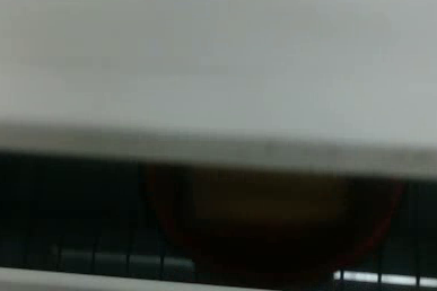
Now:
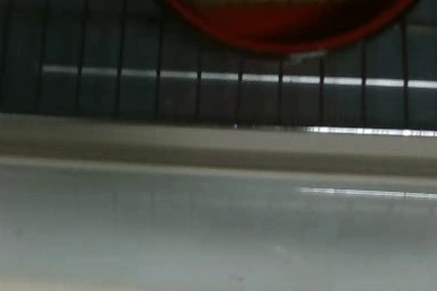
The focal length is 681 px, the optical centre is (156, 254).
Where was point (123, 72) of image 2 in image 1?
[131, 259]
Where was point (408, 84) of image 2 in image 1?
[381, 278]
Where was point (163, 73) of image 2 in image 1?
[166, 260]
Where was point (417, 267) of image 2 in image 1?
out of view
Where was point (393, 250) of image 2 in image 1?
out of view
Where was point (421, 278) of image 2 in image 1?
out of view
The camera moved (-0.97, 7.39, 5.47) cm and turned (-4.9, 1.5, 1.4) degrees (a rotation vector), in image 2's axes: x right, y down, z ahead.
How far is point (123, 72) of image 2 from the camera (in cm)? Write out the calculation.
Same point in image 1: (131, 259)
Lens distortion: small
Corrected for the turn = (131, 259) rotated by (4.9, -1.5, -1.4) degrees = (112, 201)
Disparity in y = 201 - 72 = 129 px
Pixels from centre = 201 - 254 = -53 px
Depth = (focal length × move down - pixels from centre × move ahead) / disparity = (681 × 7.39 - (-53) × 5.47) / 129 = (5032.59 - (-289.91)) / 129 = 5322.5 / 129 = 41.3 cm
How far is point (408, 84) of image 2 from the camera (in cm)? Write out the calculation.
Same point in image 1: (381, 278)
Lens distortion: small
Corrected for the turn = (381, 278) rotated by (4.9, -1.5, -1.4) degrees = (361, 215)
Disparity in y = 215 - 84 = 131 px
Pixels from centre = 215 - 254 = -39 px
Depth = (focal length × move down - pixels from centre × move ahead) / disparity = (681 × 7.39 - (-39) × 5.47) / 131 = (5032.59 - (-213.33)) / 131 = 5245.92 / 131 = 40.0 cm
